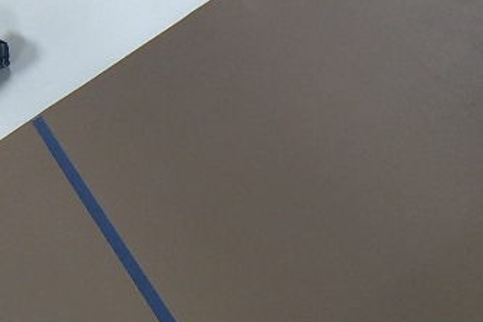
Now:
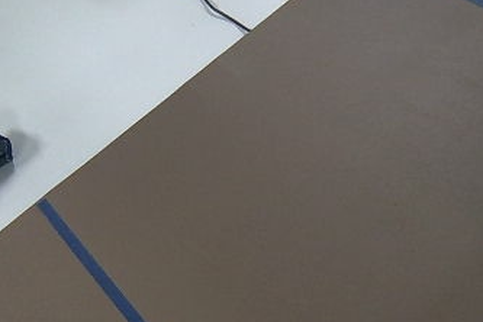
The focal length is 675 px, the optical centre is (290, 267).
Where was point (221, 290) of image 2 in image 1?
[211, 234]
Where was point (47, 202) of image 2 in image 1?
[42, 120]
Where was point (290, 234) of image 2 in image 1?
[286, 185]
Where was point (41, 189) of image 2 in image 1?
[37, 104]
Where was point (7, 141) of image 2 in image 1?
[5, 45]
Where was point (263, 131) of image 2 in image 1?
[270, 73]
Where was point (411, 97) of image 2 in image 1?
[424, 57]
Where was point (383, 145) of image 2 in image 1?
[390, 104]
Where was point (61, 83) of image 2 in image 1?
out of view
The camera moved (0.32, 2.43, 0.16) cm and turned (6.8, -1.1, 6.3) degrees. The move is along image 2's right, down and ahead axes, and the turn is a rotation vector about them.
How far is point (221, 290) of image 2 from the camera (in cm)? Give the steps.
In image 1: (211, 234)
Lens distortion: small
Without the rotation = (211, 234) rotated by (-6.8, 1.1, -6.3) degrees = (225, 322)
Parallax in y = 322 - 290 = 32 px
Pixels from centre = 322 - 267 = 55 px
Depth = (focal length * move down - pixels from centre * move ahead) / parallax = (675 * 2.43 - 55 * 0.16) / 32 = (1640.25 - 8.8) / 32 = 1631.45 / 32 = 51.0 cm
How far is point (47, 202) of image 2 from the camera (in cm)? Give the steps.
In image 1: (42, 120)
Lens distortion: small
Without the rotation = (42, 120) rotated by (-6.8, 1.1, -6.3) degrees = (51, 229)
Parallax in y = 229 - 202 = 27 px
Pixels from centre = 229 - 267 = -38 px
Depth = (focal length * move down - pixels from centre * move ahead) / parallax = (675 * 2.43 - (-38) * 0.16) / 27 = (1640.25 - (-6.08)) / 27 = 1646.33 / 27 = 61.0 cm
